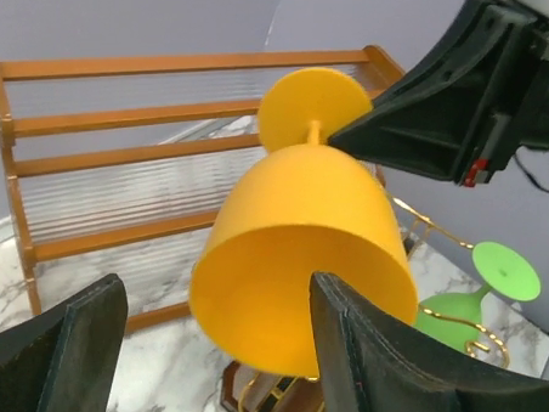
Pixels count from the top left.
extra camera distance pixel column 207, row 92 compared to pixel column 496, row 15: 0.280 m
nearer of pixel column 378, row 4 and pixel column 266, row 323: pixel column 266, row 323
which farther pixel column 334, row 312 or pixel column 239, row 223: pixel column 239, row 223
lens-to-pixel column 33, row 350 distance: 0.082 m
